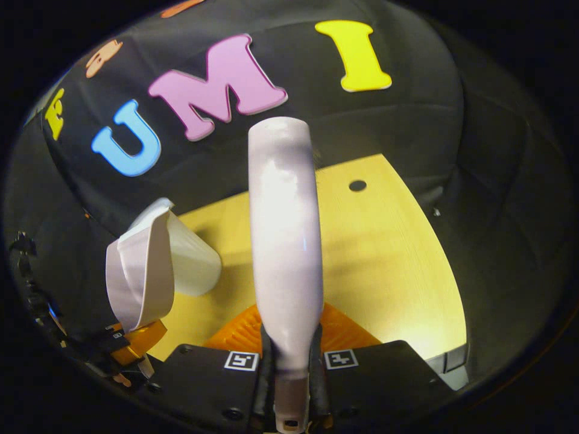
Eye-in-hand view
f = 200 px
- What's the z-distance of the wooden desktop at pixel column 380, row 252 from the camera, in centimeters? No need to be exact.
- ~33 centimeters
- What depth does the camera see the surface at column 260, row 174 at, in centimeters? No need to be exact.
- ~10 centimeters
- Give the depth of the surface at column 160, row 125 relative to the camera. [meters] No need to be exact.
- ~0.40 meters
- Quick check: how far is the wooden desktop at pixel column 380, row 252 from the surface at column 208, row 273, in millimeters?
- ~363 millimeters
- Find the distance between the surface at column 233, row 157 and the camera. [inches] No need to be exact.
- ~20 inches
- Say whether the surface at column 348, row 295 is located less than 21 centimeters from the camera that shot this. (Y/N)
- N
